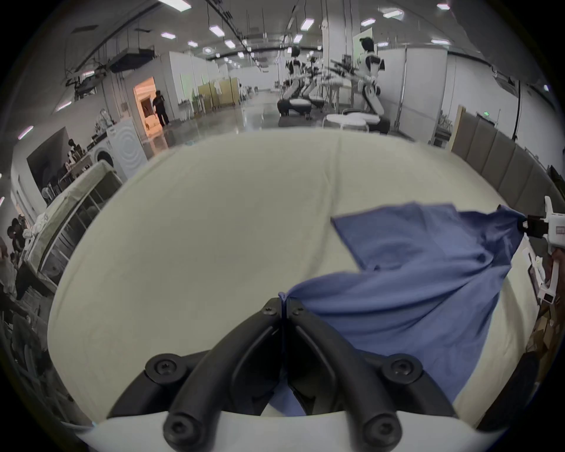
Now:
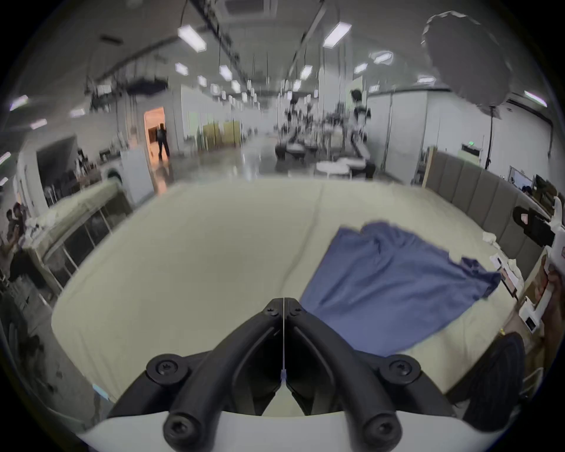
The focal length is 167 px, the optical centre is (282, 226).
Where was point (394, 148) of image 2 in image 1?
[409, 106]
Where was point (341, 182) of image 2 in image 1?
[360, 134]
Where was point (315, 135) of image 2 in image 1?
[320, 89]
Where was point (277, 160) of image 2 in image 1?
[280, 116]
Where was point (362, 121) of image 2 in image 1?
[375, 72]
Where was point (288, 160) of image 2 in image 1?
[292, 116]
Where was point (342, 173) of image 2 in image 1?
[358, 125]
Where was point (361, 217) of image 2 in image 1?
[393, 181]
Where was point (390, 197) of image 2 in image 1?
[419, 158]
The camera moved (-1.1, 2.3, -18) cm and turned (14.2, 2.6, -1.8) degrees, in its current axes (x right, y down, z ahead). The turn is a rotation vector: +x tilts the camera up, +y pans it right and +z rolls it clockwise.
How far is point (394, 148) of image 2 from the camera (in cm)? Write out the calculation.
Match in image 1: (409, 106)
Lens distortion: too large to triangulate
Estimated depth ≈ 258.5 cm
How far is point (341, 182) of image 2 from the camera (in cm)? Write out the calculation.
Match in image 1: (360, 134)
Lens distortion: too large to triangulate
Estimated depth ≈ 97.6 cm
